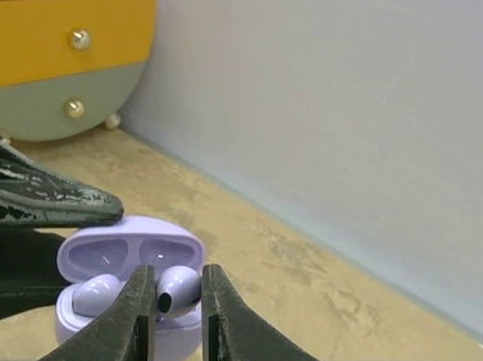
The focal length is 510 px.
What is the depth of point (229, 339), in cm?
9.0
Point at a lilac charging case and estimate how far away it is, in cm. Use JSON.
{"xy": [104, 250], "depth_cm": 16.1}
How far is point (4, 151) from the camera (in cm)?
18.2
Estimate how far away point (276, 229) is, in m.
0.55
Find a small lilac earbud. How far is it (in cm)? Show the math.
Pixel: (95, 295)
Edge pixels: (77, 313), (113, 277)
Size in the image = sqrt((113 - 77)^2 + (313 - 277)^2) = 51 px
Actual size ≈ 1.5 cm
Distance from the camera = focal length * actual size / size in the image = 510 * 1.5 / 51 = 15.0 cm
